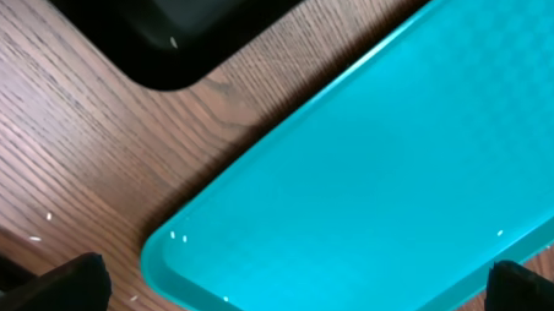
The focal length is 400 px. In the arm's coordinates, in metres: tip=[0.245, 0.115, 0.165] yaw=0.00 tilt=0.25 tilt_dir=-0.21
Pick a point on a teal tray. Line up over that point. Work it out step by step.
Teal tray: at (487, 131)
Spot straight below the gripper: (229, 53)
Error right in the picture ≈ 0.200 m
Error up in the picture ≈ -0.076 m
Picture right, in the arm's axes = (cos(yaw), sin(yaw)) = (cos(0.00), sin(0.00)) = (1.000, 0.000)
Picture up, in the arm's axes = (-sin(yaw), cos(yaw)) = (0.000, 1.000)
Move = error right · picture right + error up · picture up = 0.200 · (1.000, 0.000) + (-0.076) · (0.000, 1.000) = (0.200, -0.076) m
Target = tip + move = (0.245, 0.115) + (0.200, -0.076) = (0.445, 0.039) m
Length of the move = √(0.200² + (-0.076)²) = 0.214 m
Already lined up (within 0.02 m)? 0.214 ≥ 0.02, so no
